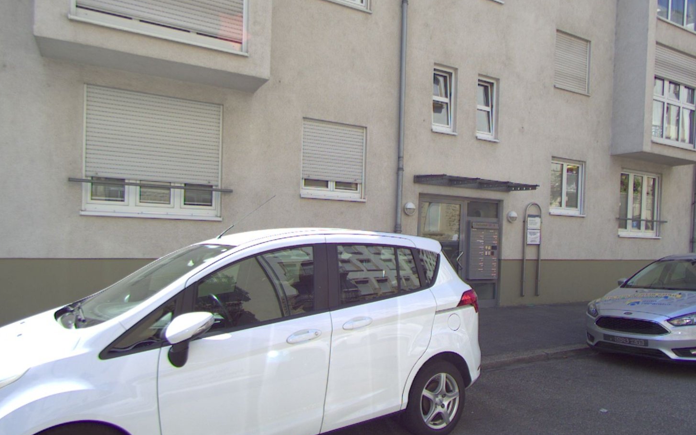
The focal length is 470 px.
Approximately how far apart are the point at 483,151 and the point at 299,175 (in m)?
4.10

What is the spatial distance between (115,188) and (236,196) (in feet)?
5.46

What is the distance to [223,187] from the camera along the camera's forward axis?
7140 millimetres

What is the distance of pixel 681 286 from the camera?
610 centimetres

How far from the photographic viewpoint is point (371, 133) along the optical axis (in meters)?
8.53

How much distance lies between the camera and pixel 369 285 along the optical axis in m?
4.28

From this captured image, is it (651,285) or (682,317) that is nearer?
(682,317)

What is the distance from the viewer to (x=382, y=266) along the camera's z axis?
422 centimetres

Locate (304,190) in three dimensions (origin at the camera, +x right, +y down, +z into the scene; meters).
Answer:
(-0.75, -0.44, 8.00)

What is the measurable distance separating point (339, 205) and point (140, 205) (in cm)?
316

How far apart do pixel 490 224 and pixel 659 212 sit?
6.31m

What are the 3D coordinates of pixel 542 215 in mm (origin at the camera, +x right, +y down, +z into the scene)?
(4399, -29, 10578)

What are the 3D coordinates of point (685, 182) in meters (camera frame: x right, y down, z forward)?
(9.68, -0.97, 13.41)

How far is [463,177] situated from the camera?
29.0 feet

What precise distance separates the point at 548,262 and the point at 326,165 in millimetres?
5903

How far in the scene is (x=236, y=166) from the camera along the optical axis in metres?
7.36

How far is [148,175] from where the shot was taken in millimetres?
6833

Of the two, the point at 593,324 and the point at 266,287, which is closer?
the point at 266,287

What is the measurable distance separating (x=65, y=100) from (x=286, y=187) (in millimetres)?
3217

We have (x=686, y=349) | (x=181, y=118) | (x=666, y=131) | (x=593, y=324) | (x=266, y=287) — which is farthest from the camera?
(x=666, y=131)

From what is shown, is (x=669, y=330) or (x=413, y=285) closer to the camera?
(x=413, y=285)

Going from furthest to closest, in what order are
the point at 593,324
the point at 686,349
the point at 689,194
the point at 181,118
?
the point at 689,194 → the point at 181,118 → the point at 593,324 → the point at 686,349

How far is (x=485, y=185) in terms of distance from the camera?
31.0 feet
